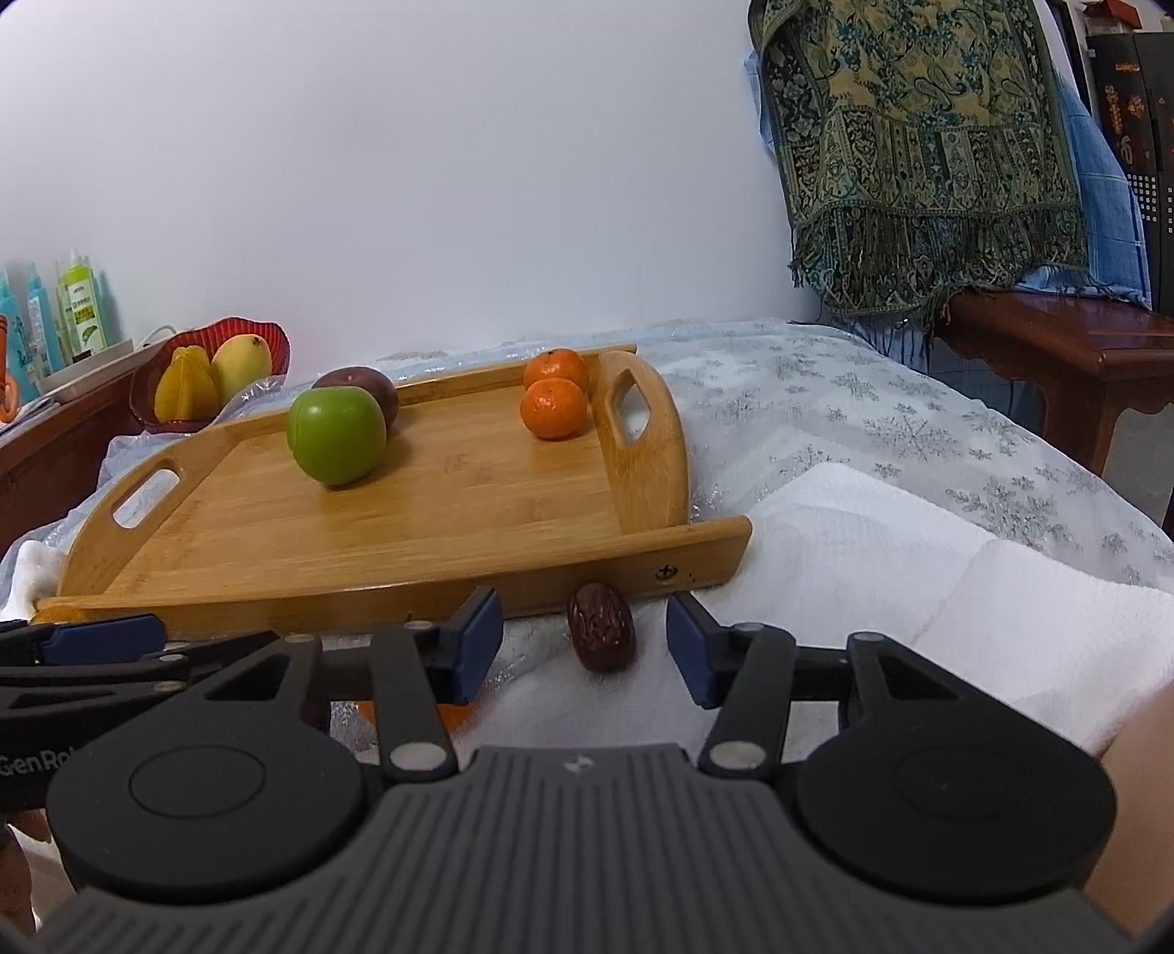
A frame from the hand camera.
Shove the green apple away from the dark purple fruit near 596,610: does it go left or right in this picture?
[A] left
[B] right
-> A
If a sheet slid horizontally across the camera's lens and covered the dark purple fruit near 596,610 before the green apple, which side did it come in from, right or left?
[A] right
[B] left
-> A
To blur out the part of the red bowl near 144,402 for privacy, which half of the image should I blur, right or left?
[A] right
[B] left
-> B
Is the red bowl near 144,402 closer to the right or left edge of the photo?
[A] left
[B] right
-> A
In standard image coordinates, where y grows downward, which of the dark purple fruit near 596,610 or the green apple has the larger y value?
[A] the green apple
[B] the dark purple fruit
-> B
